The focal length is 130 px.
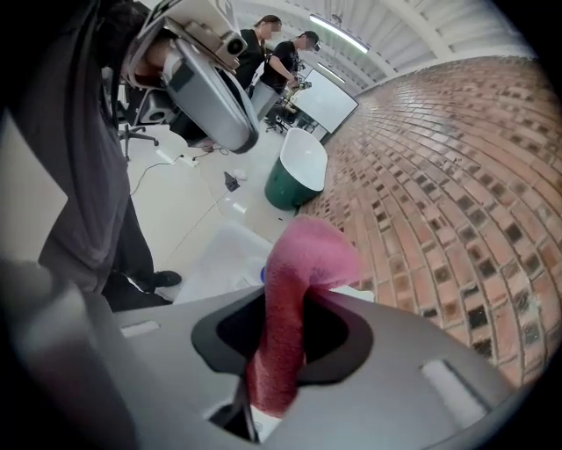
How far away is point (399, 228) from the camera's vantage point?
0.42 metres

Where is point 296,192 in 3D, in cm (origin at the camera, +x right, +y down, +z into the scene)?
(13.1, -29.1, 133.0)

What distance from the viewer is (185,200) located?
105.5 cm

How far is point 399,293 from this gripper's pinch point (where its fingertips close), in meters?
0.45

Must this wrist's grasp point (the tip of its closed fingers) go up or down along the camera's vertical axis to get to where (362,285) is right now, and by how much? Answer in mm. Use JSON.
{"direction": "down", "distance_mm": 191}

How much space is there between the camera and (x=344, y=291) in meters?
0.36

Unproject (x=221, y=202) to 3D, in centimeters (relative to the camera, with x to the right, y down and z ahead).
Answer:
(-62.1, -19.0, 126.2)

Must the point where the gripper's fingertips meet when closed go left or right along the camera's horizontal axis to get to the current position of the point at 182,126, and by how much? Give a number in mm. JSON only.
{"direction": "left", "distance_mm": 96}

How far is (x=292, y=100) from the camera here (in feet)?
7.51

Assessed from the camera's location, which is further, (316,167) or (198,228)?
(316,167)

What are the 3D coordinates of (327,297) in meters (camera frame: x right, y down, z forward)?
(0.029, 0.050, 0.078)

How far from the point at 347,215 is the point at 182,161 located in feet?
5.57

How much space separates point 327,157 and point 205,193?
178.9 centimetres

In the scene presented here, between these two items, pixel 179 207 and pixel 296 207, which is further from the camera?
pixel 296 207

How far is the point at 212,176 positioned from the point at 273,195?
0.72 metres

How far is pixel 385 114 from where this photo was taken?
927 mm

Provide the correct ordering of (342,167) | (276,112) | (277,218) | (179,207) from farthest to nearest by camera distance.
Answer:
(276,112)
(277,218)
(342,167)
(179,207)

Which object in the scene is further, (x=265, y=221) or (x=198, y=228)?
(x=265, y=221)

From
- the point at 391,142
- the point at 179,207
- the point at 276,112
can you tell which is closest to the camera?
the point at 391,142

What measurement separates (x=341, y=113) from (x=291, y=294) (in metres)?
3.40

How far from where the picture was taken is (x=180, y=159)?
1191 millimetres

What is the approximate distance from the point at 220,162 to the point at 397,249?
6.055 feet

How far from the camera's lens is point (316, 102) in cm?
219.6

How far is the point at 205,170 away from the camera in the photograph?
1.31 metres

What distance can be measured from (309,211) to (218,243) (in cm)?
119.2

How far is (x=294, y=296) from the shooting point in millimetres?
77

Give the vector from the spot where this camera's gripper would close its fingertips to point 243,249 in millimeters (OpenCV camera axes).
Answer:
(-77, 5, 165)
